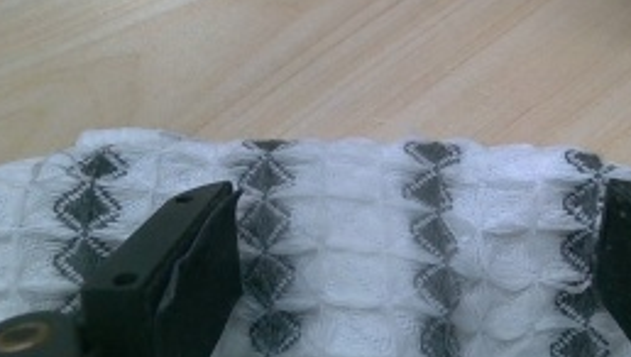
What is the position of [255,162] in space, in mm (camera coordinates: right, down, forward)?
(-13, -4, 122)

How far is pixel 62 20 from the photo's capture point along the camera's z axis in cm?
17.0

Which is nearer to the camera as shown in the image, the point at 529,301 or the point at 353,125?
the point at 529,301

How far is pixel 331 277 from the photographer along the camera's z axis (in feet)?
0.360

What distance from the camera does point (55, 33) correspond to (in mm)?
168

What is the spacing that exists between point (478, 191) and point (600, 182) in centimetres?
2.7

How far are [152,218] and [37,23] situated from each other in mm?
119

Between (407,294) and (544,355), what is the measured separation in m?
0.035

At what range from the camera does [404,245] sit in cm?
11.3

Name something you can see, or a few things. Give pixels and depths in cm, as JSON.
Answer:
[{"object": "cloth", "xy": [363, 255], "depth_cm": 11.2}]

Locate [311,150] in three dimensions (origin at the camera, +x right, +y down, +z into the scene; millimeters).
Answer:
(-1, -7, 125)

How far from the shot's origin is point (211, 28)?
17.1cm

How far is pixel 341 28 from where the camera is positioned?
17.2 centimetres

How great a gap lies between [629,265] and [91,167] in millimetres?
113

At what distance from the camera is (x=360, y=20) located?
17.4 centimetres

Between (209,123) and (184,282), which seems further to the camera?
(209,123)

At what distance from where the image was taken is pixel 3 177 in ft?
0.417

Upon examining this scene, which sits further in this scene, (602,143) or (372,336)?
(602,143)
